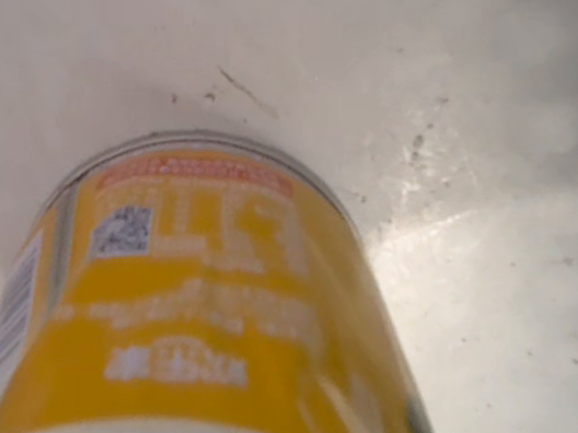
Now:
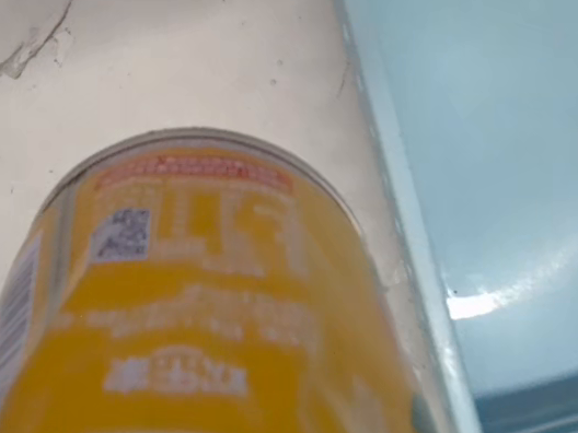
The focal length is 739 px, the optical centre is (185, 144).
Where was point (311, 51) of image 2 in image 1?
out of view
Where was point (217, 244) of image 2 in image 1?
moved
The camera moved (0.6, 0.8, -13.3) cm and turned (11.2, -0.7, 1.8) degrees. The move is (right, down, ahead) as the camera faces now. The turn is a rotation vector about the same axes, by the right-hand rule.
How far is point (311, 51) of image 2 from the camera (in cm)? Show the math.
In image 1: out of view, so can't triangulate
Depth ≈ 24.5 cm
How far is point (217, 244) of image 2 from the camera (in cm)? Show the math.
In image 1: it moved, so can't triangulate
Depth ≈ 9.0 cm
